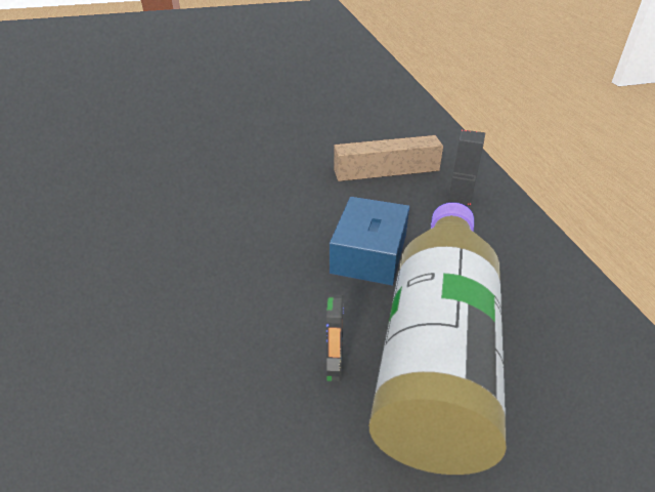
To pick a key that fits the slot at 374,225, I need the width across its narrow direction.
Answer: 0.7 cm.
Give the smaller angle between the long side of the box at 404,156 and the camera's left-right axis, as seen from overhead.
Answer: 10°.
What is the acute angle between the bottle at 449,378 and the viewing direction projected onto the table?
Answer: 14°.
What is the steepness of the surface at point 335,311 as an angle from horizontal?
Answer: 2°.
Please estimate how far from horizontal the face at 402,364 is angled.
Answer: 40°.
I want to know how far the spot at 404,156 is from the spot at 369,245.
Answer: 14.8 cm.
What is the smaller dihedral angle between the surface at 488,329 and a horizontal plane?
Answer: 40°.
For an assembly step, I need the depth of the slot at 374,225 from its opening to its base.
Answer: 0.3 cm.
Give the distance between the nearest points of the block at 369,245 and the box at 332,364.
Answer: 7.3 cm.
